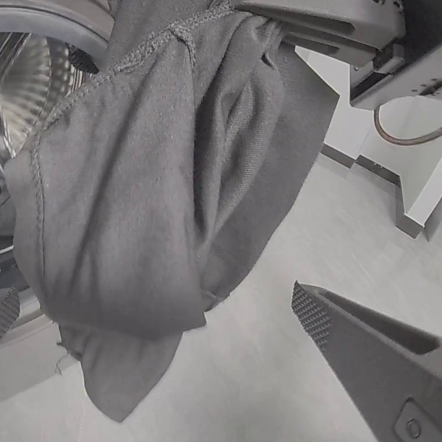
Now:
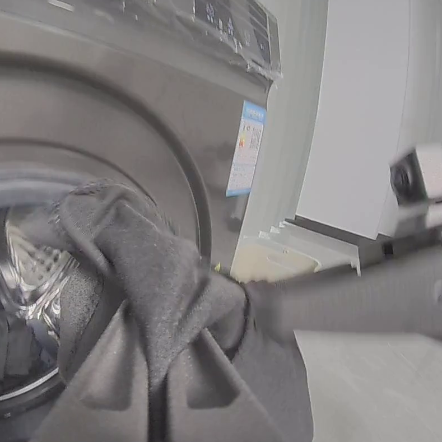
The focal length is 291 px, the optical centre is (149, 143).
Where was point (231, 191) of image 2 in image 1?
hidden
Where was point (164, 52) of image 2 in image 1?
out of view
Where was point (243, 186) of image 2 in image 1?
hidden
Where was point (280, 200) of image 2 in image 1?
hidden
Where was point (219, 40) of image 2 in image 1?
out of view
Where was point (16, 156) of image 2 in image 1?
out of view
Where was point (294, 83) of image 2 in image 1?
out of view
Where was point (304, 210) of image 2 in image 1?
hidden
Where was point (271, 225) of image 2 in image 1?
hidden
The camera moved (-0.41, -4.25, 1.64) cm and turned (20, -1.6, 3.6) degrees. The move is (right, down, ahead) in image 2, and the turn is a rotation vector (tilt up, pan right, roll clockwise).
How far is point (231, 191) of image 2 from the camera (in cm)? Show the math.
Same point in image 1: hidden, so can't triangulate
Estimated depth ~ 34.7 cm
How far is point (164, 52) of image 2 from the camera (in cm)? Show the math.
Same point in image 1: out of view, so can't triangulate
Estimated depth ~ 23.1 cm
